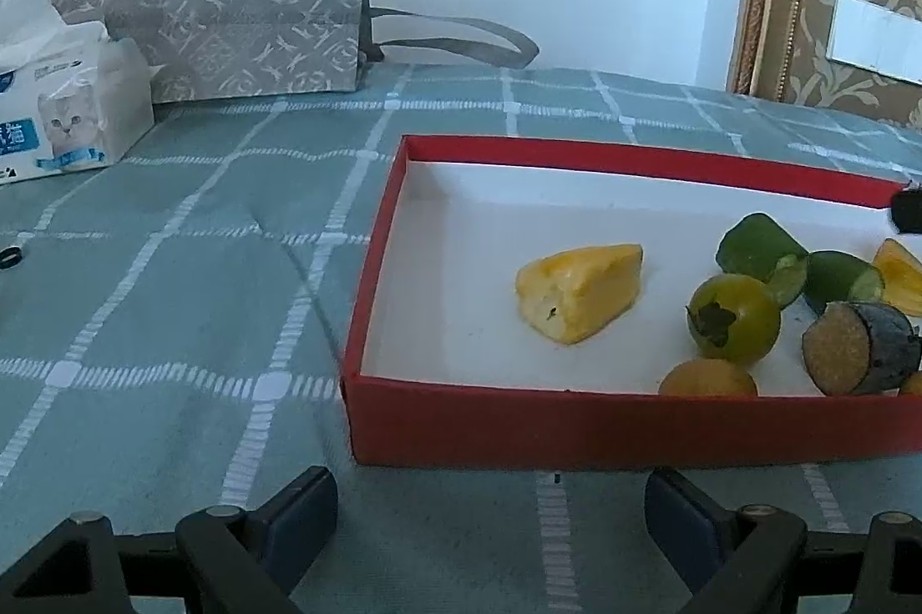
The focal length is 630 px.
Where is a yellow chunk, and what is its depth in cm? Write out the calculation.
Location: (570, 294)
Edge pixels: (575, 250), (591, 335)
Apparent size = √((591 − 575)² + (335 − 250)²) = 86 px
Actual size ≈ 3.1 cm
Depth = focal length × actual size ÷ apparent size = 630 × 3.1 ÷ 86 = 22.7 cm
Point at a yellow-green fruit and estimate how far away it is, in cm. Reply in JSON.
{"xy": [732, 312], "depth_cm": 20.0}
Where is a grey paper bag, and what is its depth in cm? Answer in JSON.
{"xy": [231, 22], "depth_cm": 41.7}
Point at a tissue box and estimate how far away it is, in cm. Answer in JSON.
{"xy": [73, 108], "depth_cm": 31.1}
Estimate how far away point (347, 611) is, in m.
0.135
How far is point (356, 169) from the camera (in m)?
0.345
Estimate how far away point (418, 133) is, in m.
0.404
